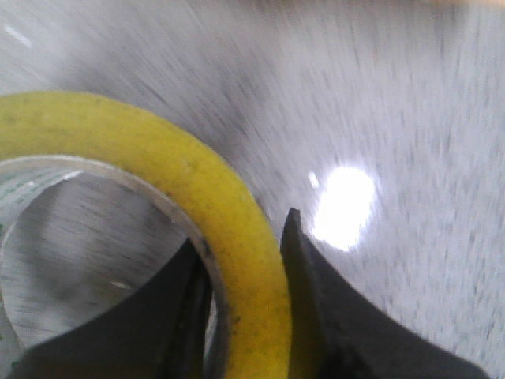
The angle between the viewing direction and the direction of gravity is 3 degrees.
